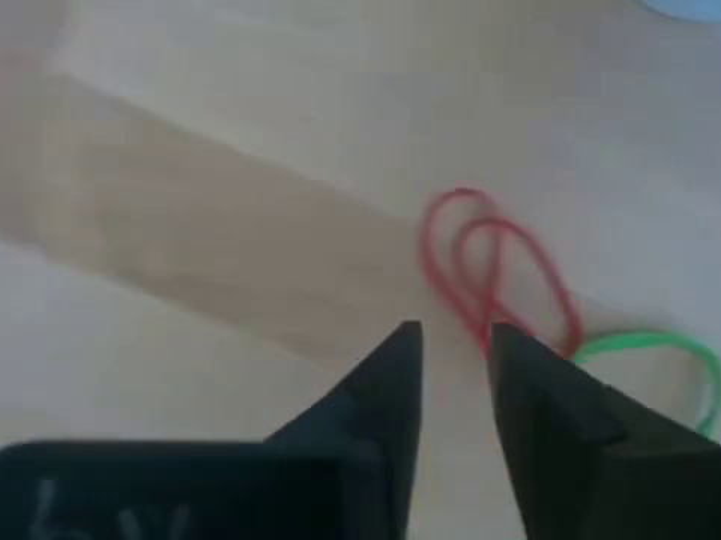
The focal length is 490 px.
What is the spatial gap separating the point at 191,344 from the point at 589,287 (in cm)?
12.1

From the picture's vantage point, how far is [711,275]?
14.9 cm

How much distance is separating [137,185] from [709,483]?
14.1 centimetres

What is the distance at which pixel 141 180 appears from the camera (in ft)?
0.457

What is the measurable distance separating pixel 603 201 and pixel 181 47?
0.130m

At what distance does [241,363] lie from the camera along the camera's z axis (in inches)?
5.74

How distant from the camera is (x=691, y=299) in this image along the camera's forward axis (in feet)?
0.489

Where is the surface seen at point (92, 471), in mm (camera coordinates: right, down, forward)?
(-19, 14, 36)

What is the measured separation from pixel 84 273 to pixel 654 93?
0.574ft

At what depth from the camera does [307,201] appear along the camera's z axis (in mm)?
141

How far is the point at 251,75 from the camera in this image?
13.7cm

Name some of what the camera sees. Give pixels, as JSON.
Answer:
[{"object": "red band", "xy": [490, 261]}, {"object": "green band", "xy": [663, 360]}]

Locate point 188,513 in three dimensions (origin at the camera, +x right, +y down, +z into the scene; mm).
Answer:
(-12, 18, 36)

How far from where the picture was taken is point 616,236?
146mm

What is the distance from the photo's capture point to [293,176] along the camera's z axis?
141 mm
